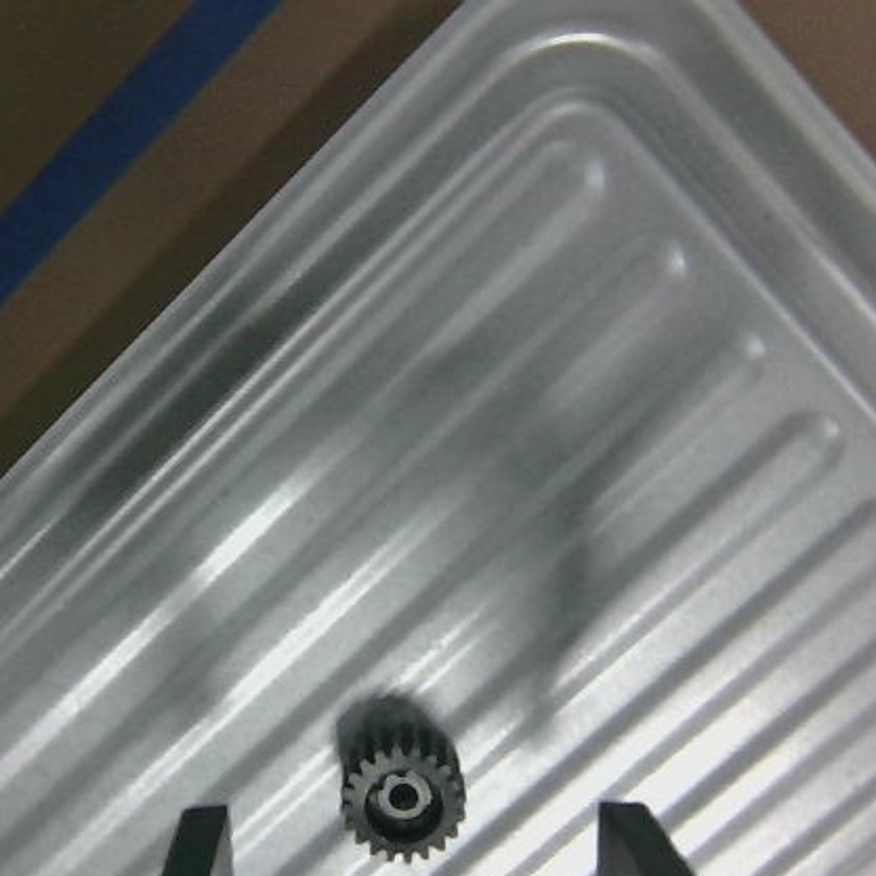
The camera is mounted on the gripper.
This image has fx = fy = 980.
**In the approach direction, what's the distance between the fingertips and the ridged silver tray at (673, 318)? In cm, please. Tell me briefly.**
The axial distance from the jaws to the ridged silver tray at (673, 318) is 1.5 centimeters.

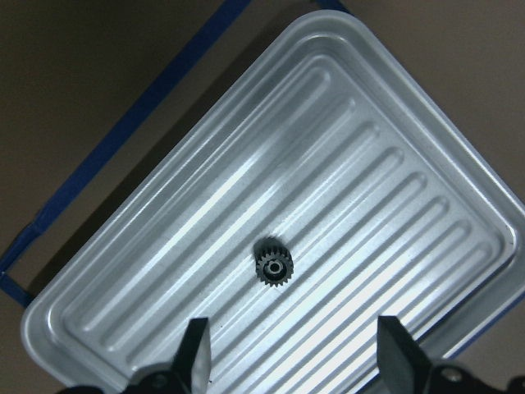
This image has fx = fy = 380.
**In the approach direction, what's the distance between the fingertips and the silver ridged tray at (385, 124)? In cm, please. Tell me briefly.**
The axial distance from the jaws to the silver ridged tray at (385, 124) is 6.3 centimeters.

